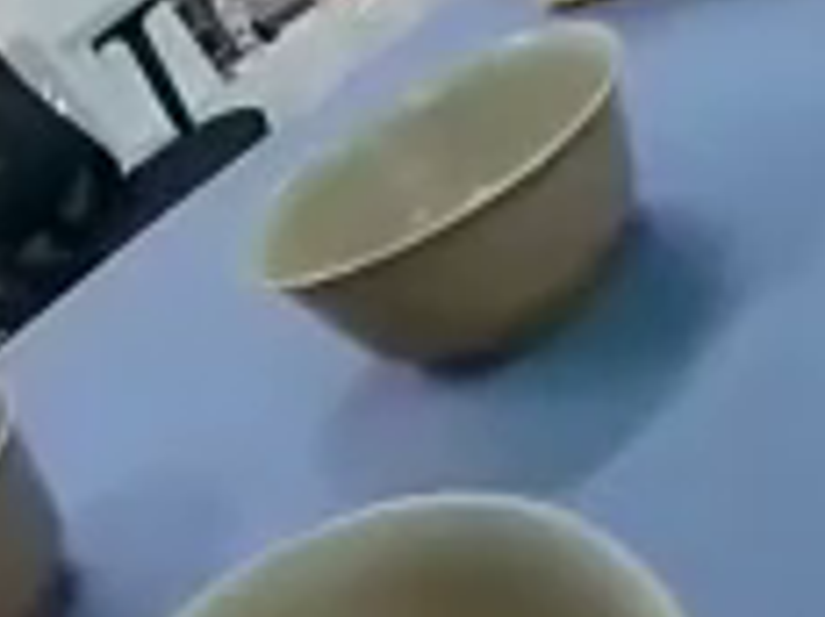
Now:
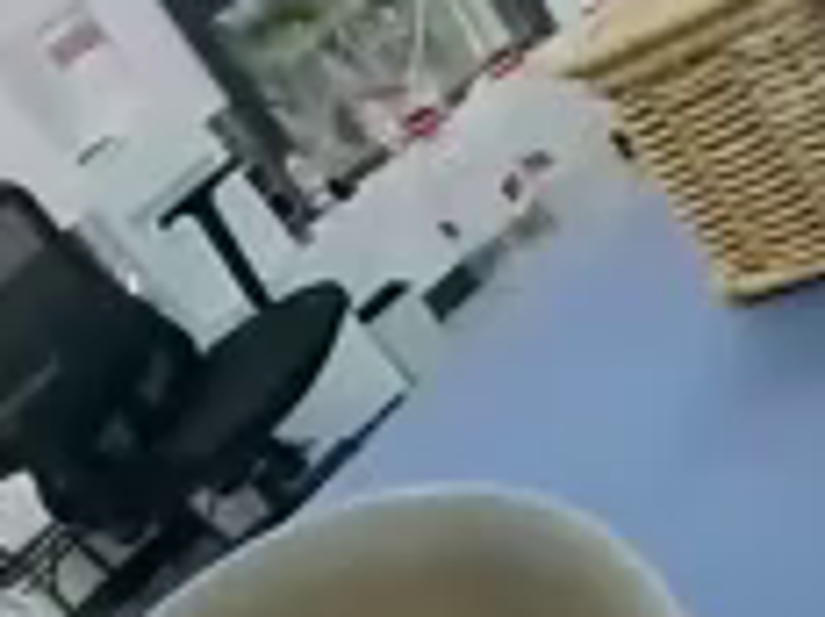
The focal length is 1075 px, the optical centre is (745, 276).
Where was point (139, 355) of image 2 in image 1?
[65, 173]
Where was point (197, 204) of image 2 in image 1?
[127, 30]
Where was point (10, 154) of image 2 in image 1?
out of view
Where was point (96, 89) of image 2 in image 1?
out of view
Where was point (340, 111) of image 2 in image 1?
out of view
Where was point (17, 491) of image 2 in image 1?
out of view
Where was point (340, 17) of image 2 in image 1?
out of view
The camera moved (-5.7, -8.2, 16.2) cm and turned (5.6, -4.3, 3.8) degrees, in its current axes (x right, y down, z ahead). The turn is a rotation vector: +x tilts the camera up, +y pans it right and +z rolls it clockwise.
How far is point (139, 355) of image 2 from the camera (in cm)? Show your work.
Same point in image 1: (65, 173)
Lens distortion: too large to triangulate
Depth by eye ≈ 205.6 cm
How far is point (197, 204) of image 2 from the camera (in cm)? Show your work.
Same point in image 1: (127, 30)
Lens distortion: too large to triangulate
Depth by eye ≈ 202.9 cm
